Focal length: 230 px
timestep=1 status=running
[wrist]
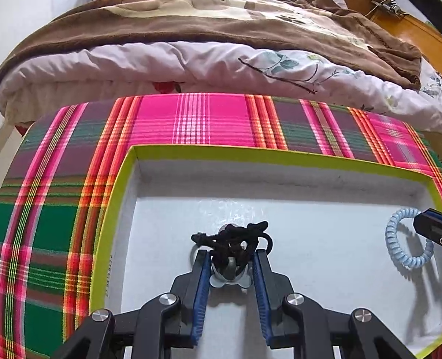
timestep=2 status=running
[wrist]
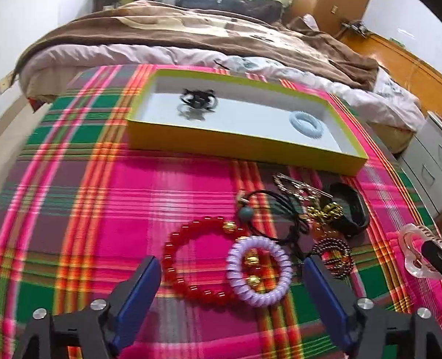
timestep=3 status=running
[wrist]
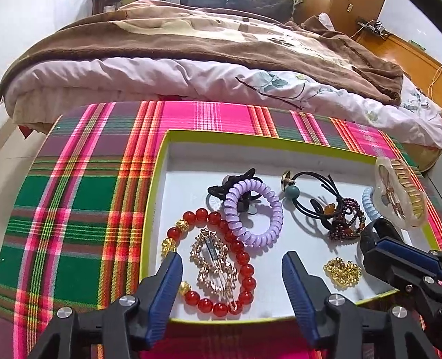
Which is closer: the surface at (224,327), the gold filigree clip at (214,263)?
The surface at (224,327) is closer.
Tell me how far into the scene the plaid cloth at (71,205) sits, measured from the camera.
It's 6.4 in away.
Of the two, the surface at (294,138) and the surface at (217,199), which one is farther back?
The surface at (294,138) is more distant.
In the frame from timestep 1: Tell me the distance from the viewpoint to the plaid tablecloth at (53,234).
Somewhere near 5.1 in.
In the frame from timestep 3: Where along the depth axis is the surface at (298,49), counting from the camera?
Depth: 35.8 in.
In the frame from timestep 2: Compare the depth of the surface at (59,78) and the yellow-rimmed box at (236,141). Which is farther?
The surface at (59,78), I'd say.
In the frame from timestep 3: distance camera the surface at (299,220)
I'd estimate 7.3 in.
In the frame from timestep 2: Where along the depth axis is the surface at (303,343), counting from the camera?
The camera is 4.7 in from the surface at (303,343).
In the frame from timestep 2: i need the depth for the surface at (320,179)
It's 9.6 in away.
